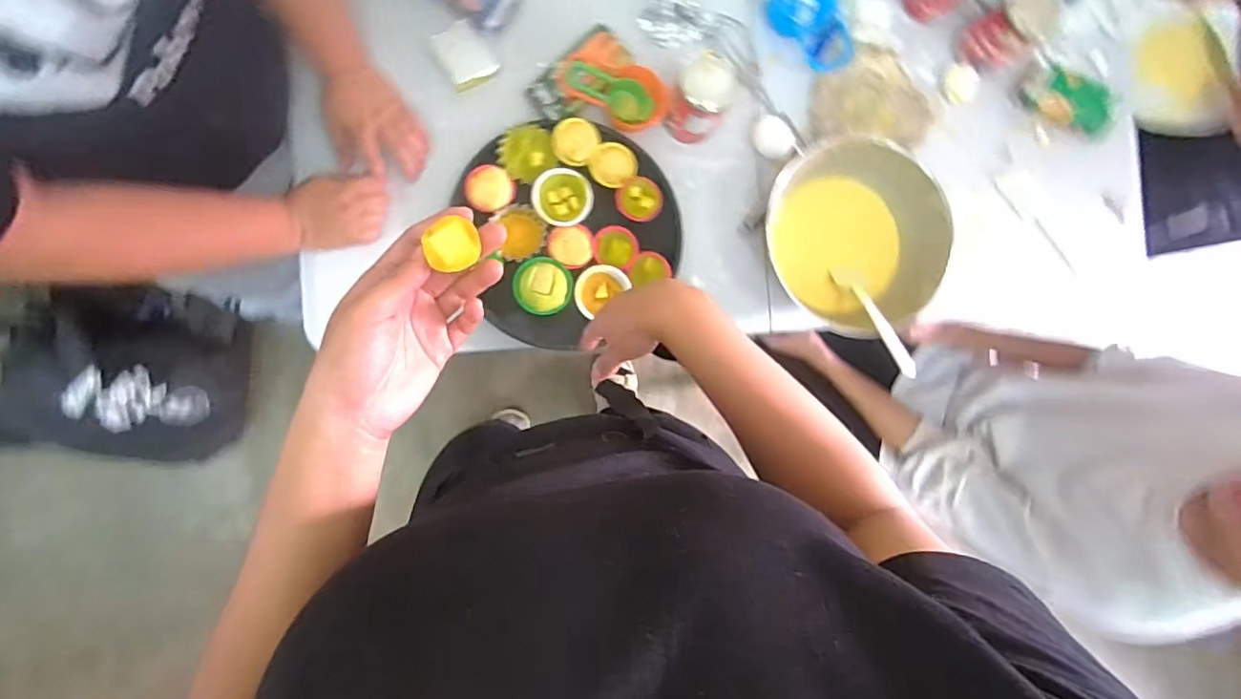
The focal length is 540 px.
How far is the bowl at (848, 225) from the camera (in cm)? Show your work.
Edges: (861, 136), (861, 338)
True span ≈ 25.5 cm
Span in the image = 338 - 136 = 202 px
Distance = focal length * true span / span in the image = 540 * 25.5 / 202 = 68.2 cm
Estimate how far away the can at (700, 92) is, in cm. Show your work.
Edges: (713, 53), (686, 144)
True span ≈ 11.9 cm
Span in the image = sqrt((713 - 686)^2 + (144 - 53)^2) = 95 px
Distance = focal length * true span / span in the image = 540 * 11.9 / 95 = 67.6 cm
